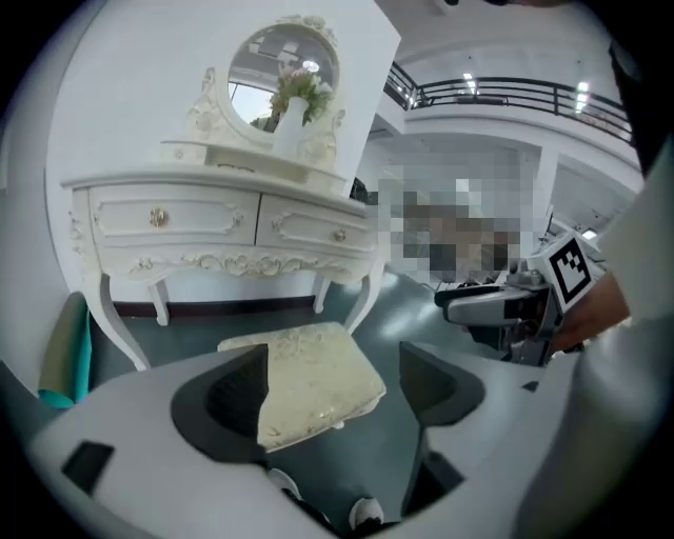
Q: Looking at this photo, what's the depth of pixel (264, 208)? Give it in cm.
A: 29.8
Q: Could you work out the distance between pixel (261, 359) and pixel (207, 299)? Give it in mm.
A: 920
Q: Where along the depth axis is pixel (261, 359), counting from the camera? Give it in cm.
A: 7.1
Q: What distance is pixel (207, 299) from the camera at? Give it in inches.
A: 28.0
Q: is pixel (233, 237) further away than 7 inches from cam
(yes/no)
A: Yes
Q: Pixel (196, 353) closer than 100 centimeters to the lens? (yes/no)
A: Yes
